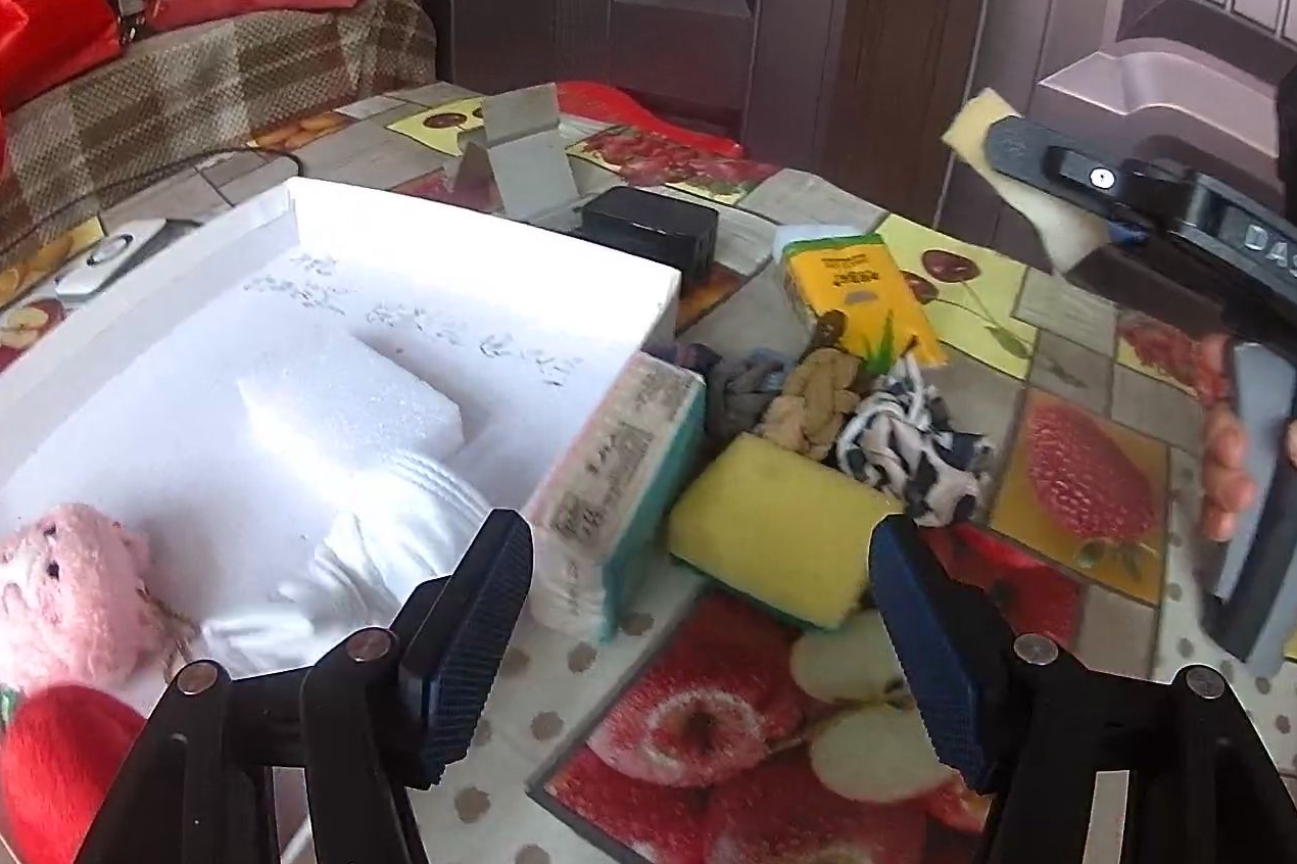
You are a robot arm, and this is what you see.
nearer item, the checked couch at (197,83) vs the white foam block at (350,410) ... The white foam block.
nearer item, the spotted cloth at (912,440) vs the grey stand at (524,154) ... The spotted cloth.
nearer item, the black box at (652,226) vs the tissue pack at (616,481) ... The tissue pack.
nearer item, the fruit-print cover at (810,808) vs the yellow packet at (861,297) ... The fruit-print cover.
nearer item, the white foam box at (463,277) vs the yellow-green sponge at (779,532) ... The yellow-green sponge.
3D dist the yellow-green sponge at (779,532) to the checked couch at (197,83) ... 26.9in.
